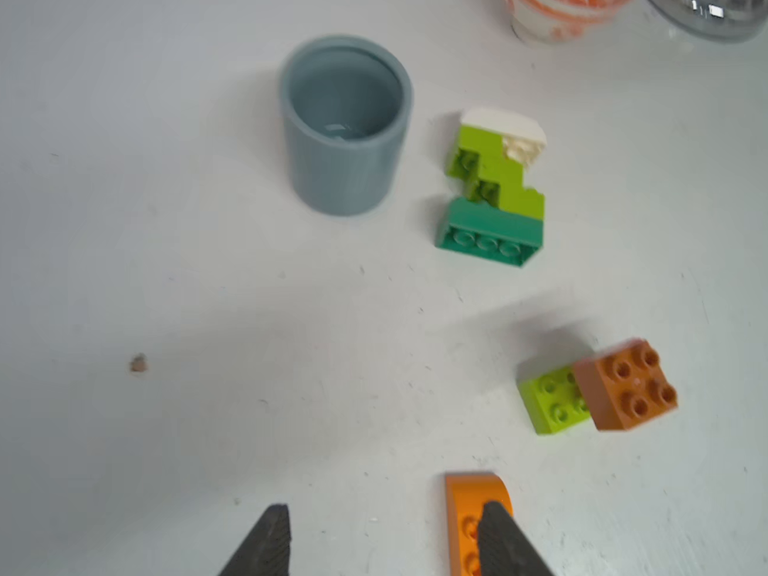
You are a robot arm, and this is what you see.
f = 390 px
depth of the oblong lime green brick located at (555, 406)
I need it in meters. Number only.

0.23

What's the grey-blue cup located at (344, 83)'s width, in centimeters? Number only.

7

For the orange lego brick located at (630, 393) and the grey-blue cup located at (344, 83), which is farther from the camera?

grey-blue cup

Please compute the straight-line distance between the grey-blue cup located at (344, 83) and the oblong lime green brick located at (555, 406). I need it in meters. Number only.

0.22

